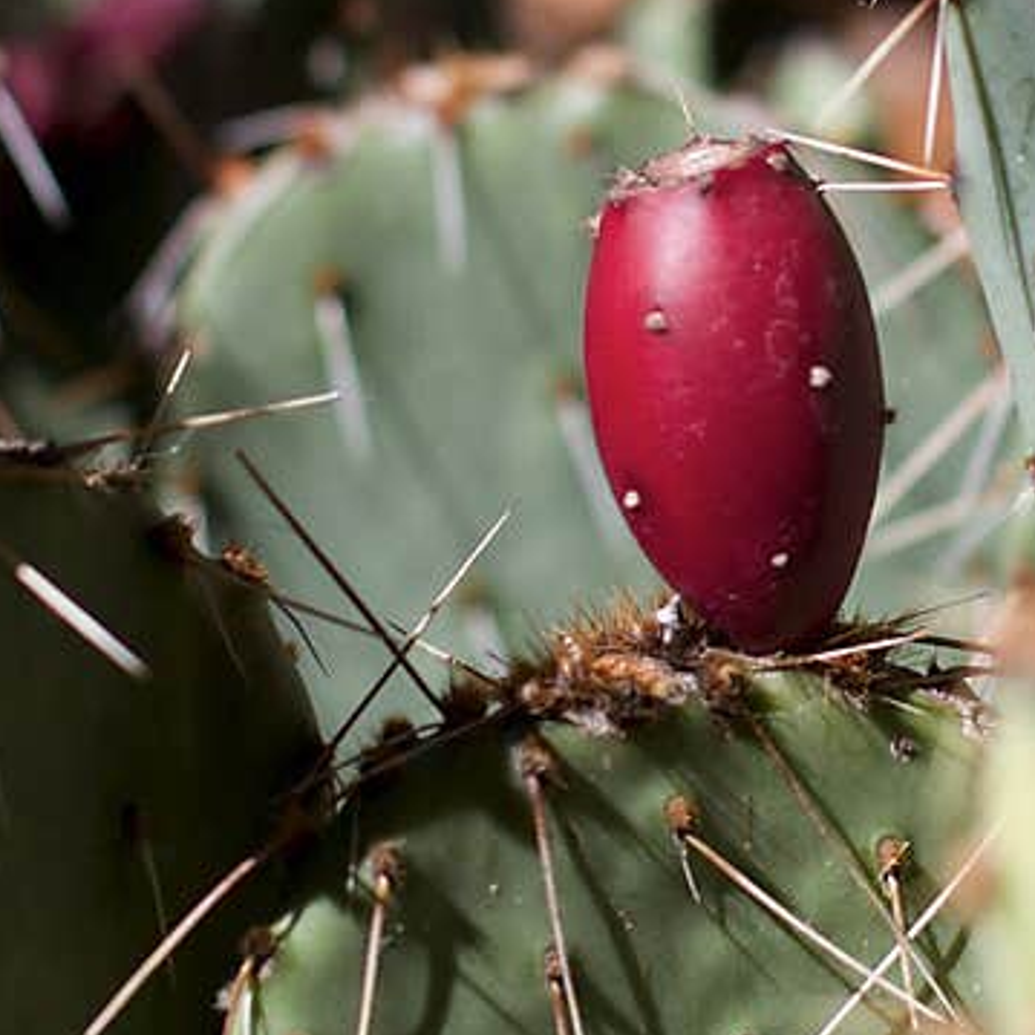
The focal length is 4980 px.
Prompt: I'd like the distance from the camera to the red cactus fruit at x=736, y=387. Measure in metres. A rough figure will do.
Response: Around 0.54 metres.

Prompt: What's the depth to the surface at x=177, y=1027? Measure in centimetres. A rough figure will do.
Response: Around 56 centimetres.

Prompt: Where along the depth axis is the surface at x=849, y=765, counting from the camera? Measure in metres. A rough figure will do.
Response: Around 0.55 metres.

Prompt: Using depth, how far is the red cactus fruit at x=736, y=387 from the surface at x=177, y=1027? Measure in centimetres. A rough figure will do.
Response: Around 10 centimetres.

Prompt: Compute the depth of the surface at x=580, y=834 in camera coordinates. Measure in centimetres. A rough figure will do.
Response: Around 54 centimetres.

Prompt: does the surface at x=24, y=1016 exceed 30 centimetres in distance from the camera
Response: Yes.

